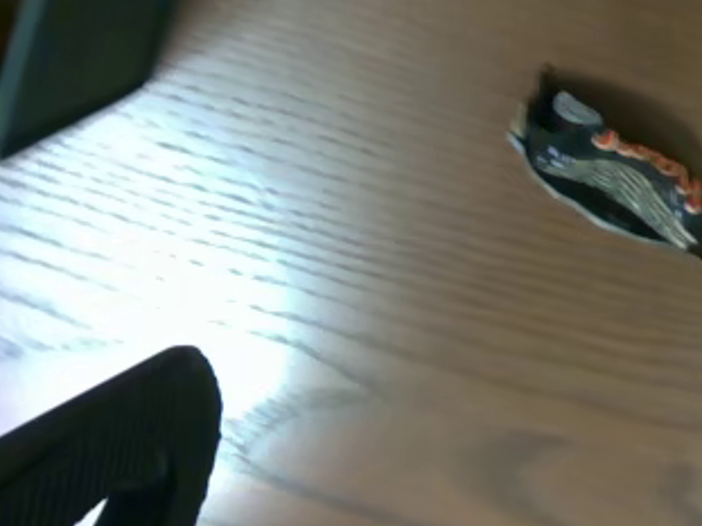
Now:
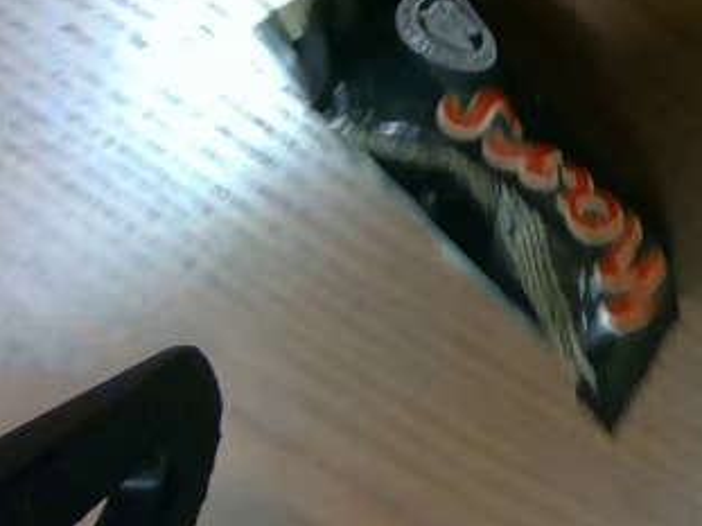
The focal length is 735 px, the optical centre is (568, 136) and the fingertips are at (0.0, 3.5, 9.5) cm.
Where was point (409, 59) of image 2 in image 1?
[571, 126]
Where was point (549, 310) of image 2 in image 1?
[659, 218]
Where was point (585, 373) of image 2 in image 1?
[688, 238]
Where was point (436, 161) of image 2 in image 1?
[592, 168]
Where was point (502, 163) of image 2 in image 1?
[626, 153]
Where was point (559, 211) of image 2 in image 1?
[653, 166]
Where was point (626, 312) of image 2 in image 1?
[694, 204]
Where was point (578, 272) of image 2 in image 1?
[669, 191]
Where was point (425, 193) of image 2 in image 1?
[585, 189]
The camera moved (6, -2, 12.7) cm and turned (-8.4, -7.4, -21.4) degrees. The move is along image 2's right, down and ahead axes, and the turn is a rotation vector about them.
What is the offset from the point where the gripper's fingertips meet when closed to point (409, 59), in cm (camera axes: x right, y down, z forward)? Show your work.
Match in image 1: (571, 126)
Lens distortion: small
Corrected for the turn = (571, 126) rotated by (8.4, 7.4, 21.4) degrees = (689, 39)
Parallax in x = 689 - 409 = 280 px
Pixels from centre = 689 - 568 = 121 px
Depth = (focal length * move right - pixels from centre * move ahead) / parallax = (735 * 6 - 121 * 12.7) / 280 = (4410 - 1536.7) / 280 = 2873.3 / 280 = 10.3 cm
Right of the camera = (x - centre x) * depth / focal length = (409 - 568) * 10.3 / 735 = -2.2 cm
Down from the camera = (y - centre y) * depth / focal length = (59 - 136) * 10.3 / 735 = -1.1 cm
Offset = (right, down, depth) - fingertips = (-2.2, -1.1, 10.3) - (0.0, 3.5, 9.5) = (-2.2, -4.6, 0.8) cm
Would the fingertips close on that exact spot? no
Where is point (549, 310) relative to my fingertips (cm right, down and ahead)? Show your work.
Match in image 1: (659, 218)
Lens distortion: small
Corrected for the turn = (659, 218) rotated by (8.4, 7.4, 21.4) degrees = (737, 158)
Parallax in x = 737 - 549 = 188 px
Pixels from centre = 737 - 568 = 169 px
Depth = (focal length * move right - pixels from centre * move ahead) / parallax = (735 * 6 - 169 * 12.7) / 188 = (4410 - 2146.3) / 188 = 2263.7 / 188 = 12.0 cm
Right of the camera = (x - centre x) * depth / focal length = (549 - 568) * 12.0 / 735 = -0.3 cm
Down from the camera = (y - centre y) * depth / focal length = (310 - 136) * 12.0 / 735 = 2.8 cm
Offset = (right, down, depth) - fingertips = (-0.3, 2.8, 12.0) - (0.0, 3.5, 9.5) = (-0.3, -0.7, 2.5) cm
Would the fingertips close on that exact spot? no
